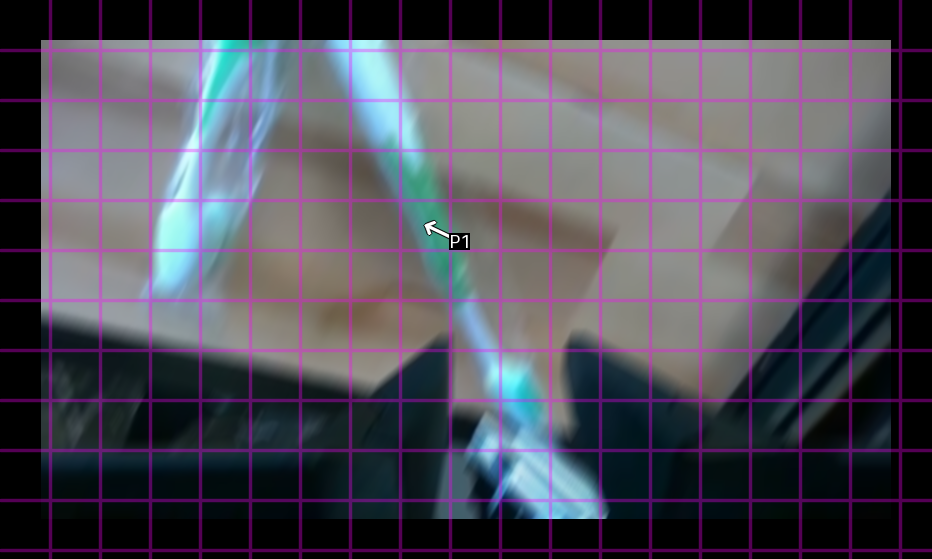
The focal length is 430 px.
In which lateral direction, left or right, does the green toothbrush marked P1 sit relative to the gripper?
left
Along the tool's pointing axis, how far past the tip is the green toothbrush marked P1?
about 3.6 centimetres
